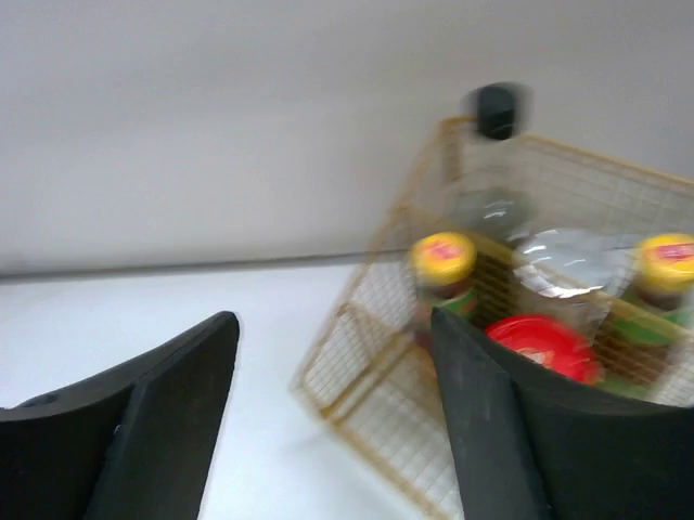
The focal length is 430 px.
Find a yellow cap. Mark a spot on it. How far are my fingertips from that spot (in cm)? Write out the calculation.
Where the fingertips would meet: pixel (334, 318), depth ≈ 14.9 cm
Yellow cap: pixel (441, 257), depth ≈ 25.9 cm
Forward = object depth − fingertip depth = 25.9 − 14.9 = 11.0 cm
Right of the fingertips ≈ 6.1 cm
Down from the fingertips ≈ -2.3 cm
Distance = √(forward² + right² + down²) = √(11.0² + 6.1² + (-2.3)²) = 12.8 cm
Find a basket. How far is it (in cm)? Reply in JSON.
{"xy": [364, 378], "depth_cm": 46.4}
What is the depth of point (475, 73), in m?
0.391
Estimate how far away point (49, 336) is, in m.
0.604
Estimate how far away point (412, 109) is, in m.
0.426
